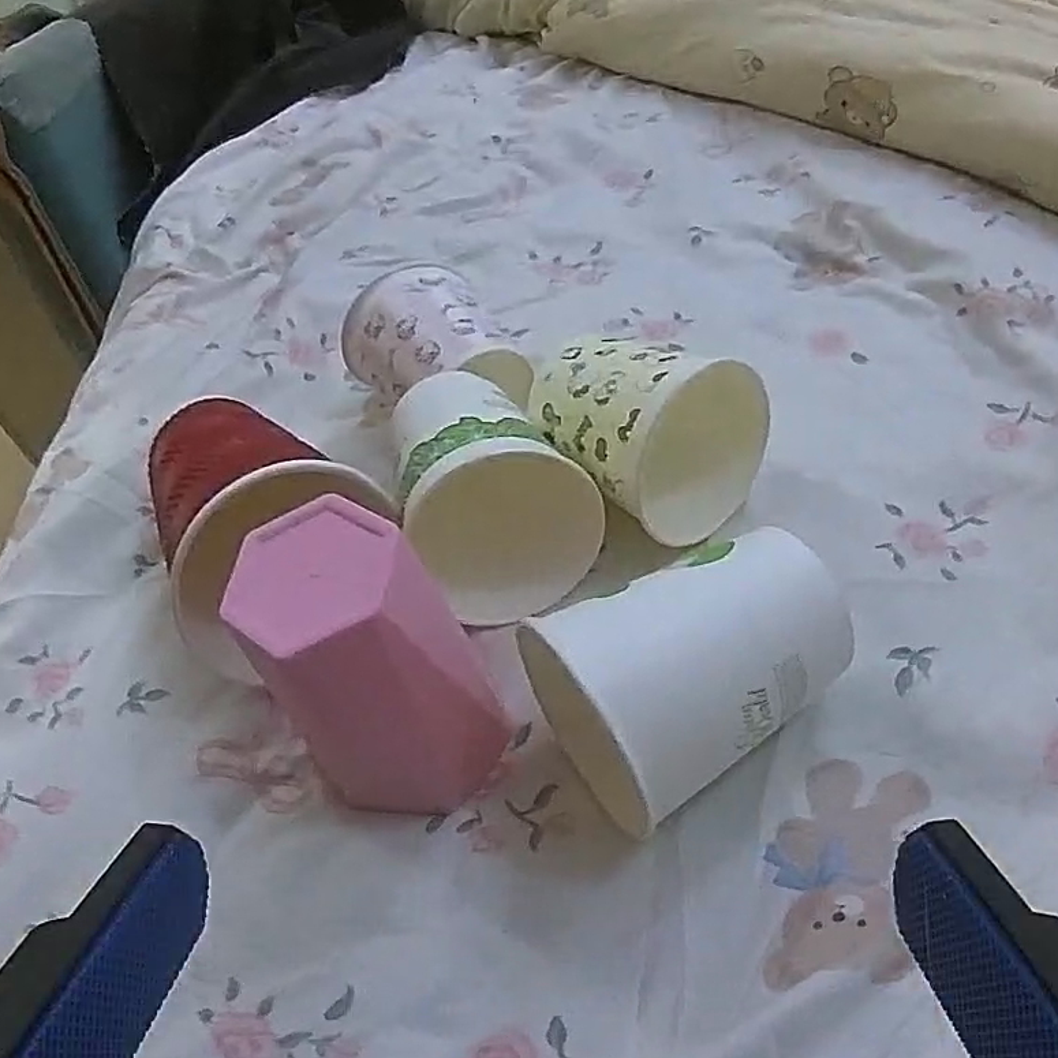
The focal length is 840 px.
With pixel rows counted downward from the top edge, which has the smaller row number, the panda-print cup @ (414, 320) or the white cup @ (694, 668)?

the panda-print cup

In Hebrew reading order, which of the panda-print cup @ (414, 320) or the red ribbed cup @ (216, 477) would be read last?

the red ribbed cup

In a mirror-image copy of this picture, where would the green-patterned cup @ (496, 490) be relative to the red ribbed cup @ (216, 477): right or left?

left

Which way should I slide the picture under the crop box to centre the pink hexagonal cup @ (366, 668), right or left?

right

Which direction, right or left in the image, do you nudge the white cup @ (694, 668) to move it farther from the panda-print cup @ (414, 320)?

right

